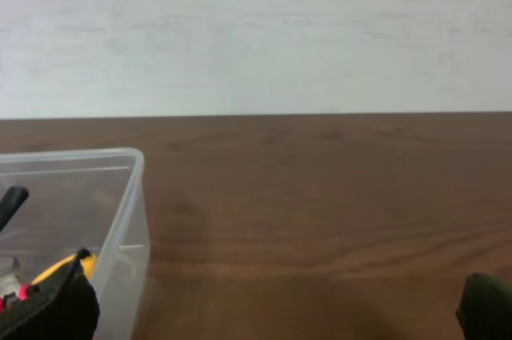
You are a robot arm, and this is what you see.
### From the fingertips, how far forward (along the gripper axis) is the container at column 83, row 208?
Approx. 215 millimetres

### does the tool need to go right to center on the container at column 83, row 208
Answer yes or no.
No

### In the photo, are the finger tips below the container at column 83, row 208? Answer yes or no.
Yes

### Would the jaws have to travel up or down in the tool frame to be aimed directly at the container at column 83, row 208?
Down

